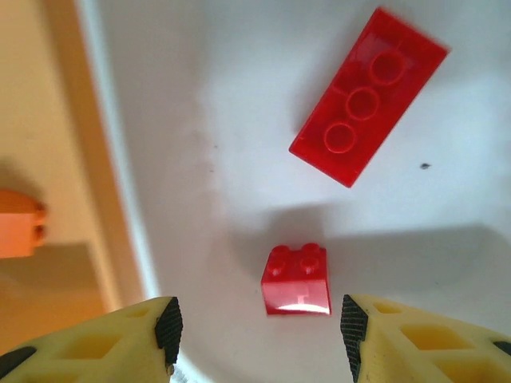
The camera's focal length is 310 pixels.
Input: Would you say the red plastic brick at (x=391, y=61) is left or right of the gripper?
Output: Right
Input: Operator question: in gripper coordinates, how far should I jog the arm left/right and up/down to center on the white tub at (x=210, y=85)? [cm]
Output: 2.3cm left and 5.4cm up
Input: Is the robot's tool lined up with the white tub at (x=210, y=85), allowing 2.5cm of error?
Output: No
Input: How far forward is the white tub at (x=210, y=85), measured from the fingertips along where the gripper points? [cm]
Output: Roughly 8.7cm
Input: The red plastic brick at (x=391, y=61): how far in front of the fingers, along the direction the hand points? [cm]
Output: Roughly 5.5cm
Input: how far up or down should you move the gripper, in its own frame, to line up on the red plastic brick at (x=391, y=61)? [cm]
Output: 6.7cm up
